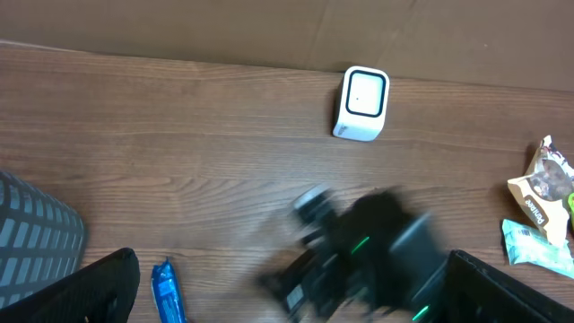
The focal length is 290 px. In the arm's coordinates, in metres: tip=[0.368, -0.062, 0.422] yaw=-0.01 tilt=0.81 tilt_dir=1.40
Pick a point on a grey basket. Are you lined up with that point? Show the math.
Grey basket: at (42, 229)
Where the gripper would land if lowered vertically: (245, 265)
Offset right in the image ≈ -0.239 m
Offset up in the image ≈ 0.035 m
Image right, in the arm's axes = (cos(yaw), sin(yaw)) = (cos(-0.01), sin(-0.01)) = (1.000, -0.010)
Image up, in the arm's axes = (-sin(yaw), cos(yaw)) = (0.010, 1.000)
Move = offset right × image right + offset up × image up = -0.239 × (1.000, -0.010) + 0.035 × (0.010, 1.000) = (-0.239, 0.037) m
Target = tip + move = (0.368, -0.062) + (-0.239, 0.037) = (0.129, -0.025) m
Distance to move = √((-0.239)² + 0.037²) = 0.242 m
Lined up (within 0.02 m)? 0.242 ≥ 0.02, so no
